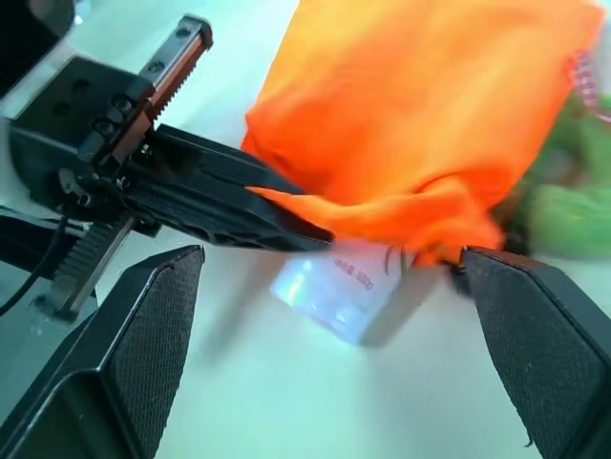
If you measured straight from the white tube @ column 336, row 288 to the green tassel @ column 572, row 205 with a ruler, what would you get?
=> 8.4 cm
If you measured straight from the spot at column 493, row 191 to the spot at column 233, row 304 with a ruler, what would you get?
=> 12.1 cm
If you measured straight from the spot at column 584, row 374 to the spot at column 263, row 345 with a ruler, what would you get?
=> 12.7 cm
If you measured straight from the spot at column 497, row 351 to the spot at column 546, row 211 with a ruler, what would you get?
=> 6.8 cm
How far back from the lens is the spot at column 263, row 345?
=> 16.6 cm
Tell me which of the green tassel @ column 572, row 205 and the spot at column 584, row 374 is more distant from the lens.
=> The green tassel @ column 572, row 205
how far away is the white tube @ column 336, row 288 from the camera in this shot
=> 13.9 cm
